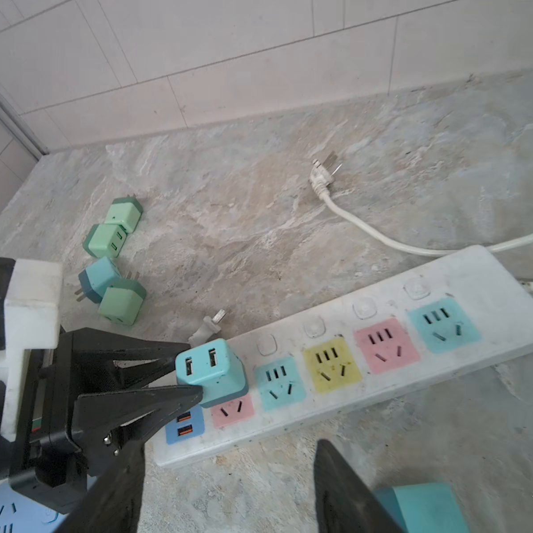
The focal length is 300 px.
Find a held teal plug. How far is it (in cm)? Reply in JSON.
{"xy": [210, 369], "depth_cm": 20.5}
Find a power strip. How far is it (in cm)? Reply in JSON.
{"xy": [479, 281], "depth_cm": 22.9}
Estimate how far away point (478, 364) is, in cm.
21.4
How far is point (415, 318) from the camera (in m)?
0.23
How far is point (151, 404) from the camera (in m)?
0.19
